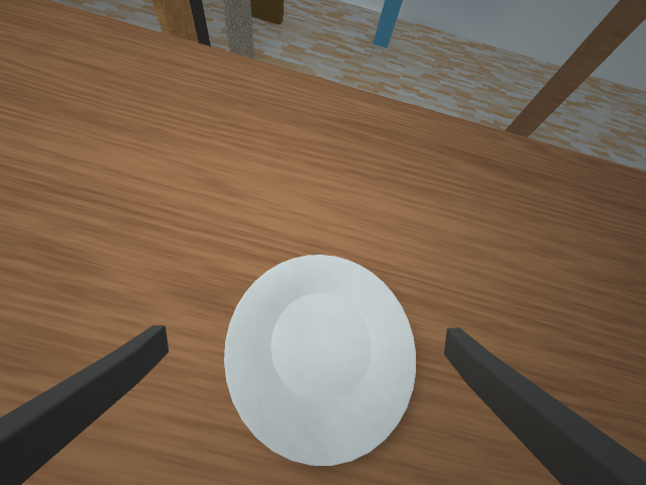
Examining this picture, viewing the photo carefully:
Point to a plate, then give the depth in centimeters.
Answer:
(320, 360), 21.4 centimeters

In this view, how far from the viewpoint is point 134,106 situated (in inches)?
13.77

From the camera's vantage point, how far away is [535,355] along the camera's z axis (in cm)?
25.3

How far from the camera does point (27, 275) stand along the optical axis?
0.215 m

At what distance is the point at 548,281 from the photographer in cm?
30.7

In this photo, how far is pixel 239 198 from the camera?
0.296 metres

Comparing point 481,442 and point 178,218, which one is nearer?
point 481,442

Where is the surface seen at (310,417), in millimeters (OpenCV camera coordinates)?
(-10, 136, 187)

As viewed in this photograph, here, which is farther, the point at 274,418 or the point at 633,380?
the point at 633,380

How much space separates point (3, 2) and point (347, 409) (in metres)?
0.856

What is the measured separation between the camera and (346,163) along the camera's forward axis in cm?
36.1

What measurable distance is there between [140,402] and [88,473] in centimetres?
4.3

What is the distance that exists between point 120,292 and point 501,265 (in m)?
0.422

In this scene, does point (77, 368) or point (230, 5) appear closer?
point (77, 368)

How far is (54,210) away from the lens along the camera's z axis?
0.818 ft

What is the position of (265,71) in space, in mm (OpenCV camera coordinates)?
(-109, -326, 460)

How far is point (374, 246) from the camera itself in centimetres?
29.2

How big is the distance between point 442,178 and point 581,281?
22.4cm
